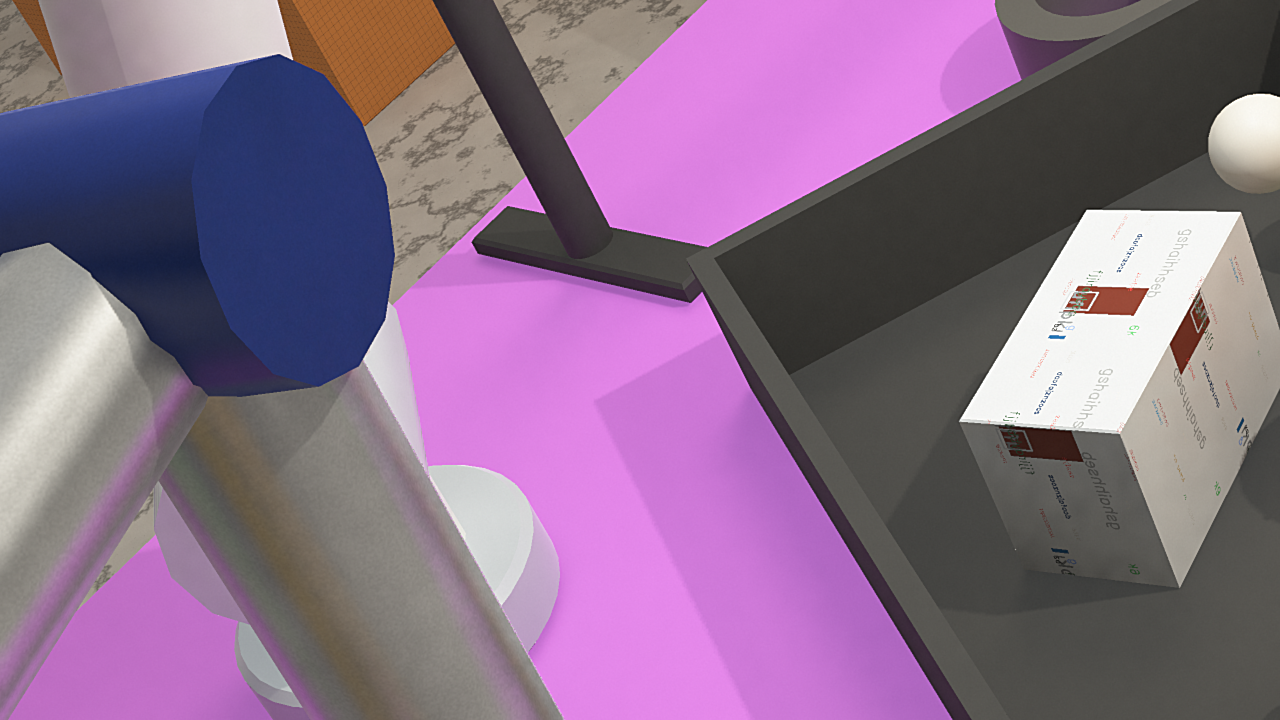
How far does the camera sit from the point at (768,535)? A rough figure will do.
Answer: 99 centimeters
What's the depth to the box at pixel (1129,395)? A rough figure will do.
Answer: 84 centimeters
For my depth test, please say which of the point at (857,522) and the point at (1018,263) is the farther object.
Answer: The point at (1018,263)
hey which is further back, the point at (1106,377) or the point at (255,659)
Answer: The point at (255,659)
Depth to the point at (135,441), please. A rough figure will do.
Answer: 44 centimeters
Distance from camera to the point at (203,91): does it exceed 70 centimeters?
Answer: Nope
